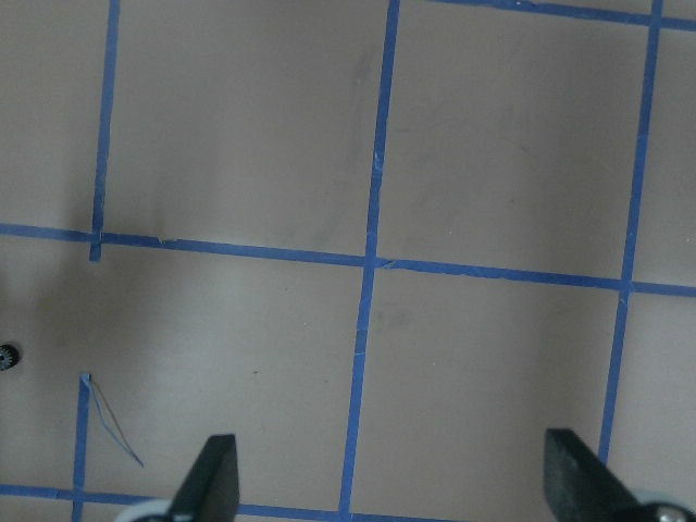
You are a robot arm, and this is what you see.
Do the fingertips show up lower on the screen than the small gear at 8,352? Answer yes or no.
Yes.
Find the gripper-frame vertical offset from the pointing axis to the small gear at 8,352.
56 millimetres down.
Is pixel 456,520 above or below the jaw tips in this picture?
Below.
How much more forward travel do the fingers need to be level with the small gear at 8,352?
Approx. 283 millimetres.
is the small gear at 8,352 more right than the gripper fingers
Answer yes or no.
No
